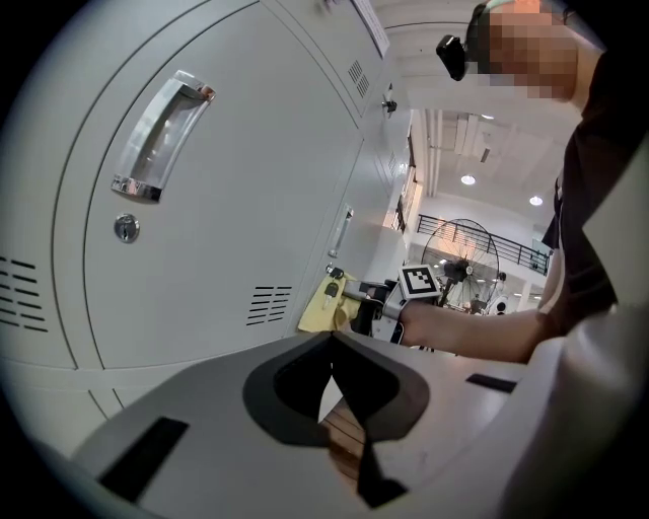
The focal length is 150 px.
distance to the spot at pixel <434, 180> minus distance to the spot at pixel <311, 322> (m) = 3.904
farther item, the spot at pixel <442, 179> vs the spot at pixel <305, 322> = spot at pixel <442, 179>
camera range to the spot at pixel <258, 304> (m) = 0.196
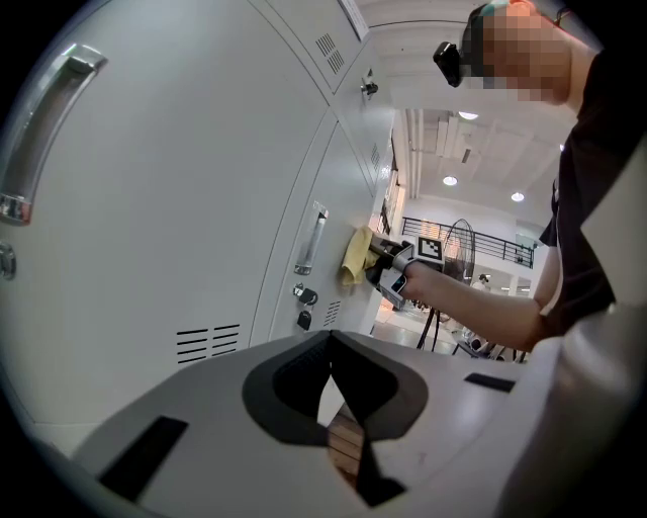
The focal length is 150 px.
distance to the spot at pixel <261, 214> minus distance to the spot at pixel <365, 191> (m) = -0.229
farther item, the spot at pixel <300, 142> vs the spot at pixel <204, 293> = spot at pixel <300, 142>
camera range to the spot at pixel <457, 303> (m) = 0.218
